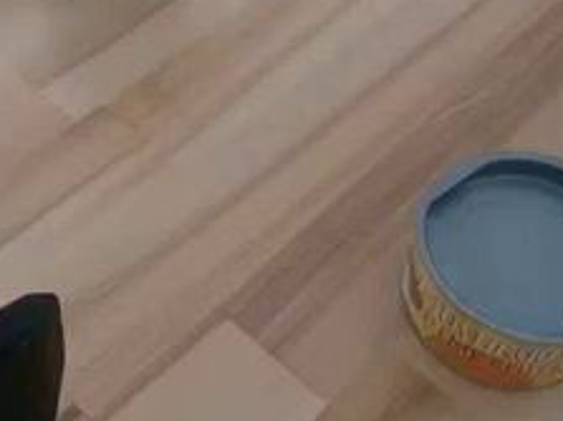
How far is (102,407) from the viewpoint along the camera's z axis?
237 mm

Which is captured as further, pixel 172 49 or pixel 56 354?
pixel 172 49

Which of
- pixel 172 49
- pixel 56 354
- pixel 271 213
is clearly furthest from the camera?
pixel 172 49

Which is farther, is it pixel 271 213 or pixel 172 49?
pixel 172 49

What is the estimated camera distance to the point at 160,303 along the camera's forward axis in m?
0.26

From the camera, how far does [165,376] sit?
24.3 cm

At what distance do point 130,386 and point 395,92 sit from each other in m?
0.15

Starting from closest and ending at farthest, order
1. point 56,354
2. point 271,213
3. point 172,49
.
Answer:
point 56,354 → point 271,213 → point 172,49

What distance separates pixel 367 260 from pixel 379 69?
88 millimetres

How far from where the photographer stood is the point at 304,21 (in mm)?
334

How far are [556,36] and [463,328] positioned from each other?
15.8cm

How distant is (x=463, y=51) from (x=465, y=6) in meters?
0.03

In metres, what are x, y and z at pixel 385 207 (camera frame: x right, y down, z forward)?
(0.035, -0.001, 0.280)

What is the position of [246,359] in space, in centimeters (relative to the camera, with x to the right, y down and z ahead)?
(-1.1, 4.5, 24.7)

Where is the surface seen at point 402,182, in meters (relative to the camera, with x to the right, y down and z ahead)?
(0.042, -0.010, 0.286)

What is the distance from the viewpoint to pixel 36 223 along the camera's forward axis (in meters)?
0.28

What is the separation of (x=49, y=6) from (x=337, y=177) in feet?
0.48

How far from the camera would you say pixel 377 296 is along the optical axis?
0.26 meters

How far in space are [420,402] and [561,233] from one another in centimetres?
6.5

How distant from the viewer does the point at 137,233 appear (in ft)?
0.90

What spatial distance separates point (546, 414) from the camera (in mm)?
238

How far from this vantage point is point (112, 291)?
260mm
